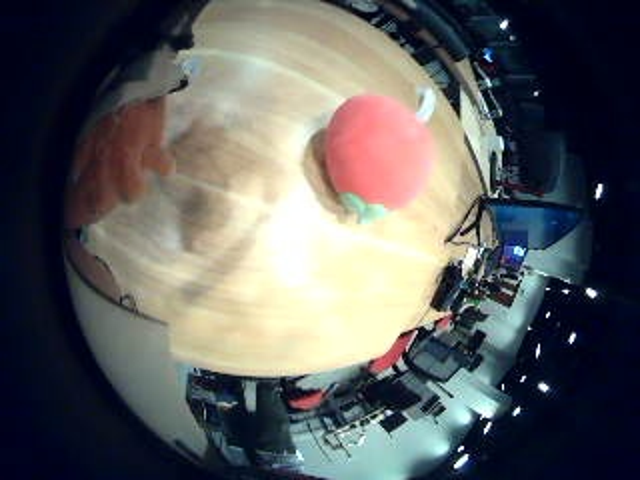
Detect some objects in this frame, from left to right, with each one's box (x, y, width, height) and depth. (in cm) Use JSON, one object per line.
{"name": "red plush tomato", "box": [326, 94, 108, 128], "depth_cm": 10.8}
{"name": "red chair", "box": [436, 314, 18, 18], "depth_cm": 130.7}

